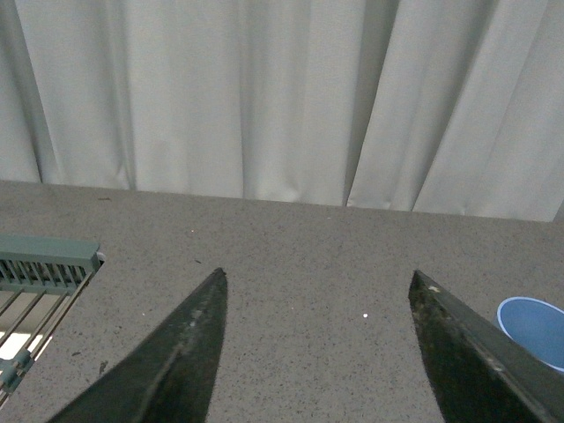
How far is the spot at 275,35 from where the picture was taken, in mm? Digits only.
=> 525
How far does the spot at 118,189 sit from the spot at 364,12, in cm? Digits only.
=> 51.9
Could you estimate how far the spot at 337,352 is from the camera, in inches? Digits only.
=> 15.7
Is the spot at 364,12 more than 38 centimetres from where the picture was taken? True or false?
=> True.
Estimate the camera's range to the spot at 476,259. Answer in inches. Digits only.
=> 21.8
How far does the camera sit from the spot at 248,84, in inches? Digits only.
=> 22.4
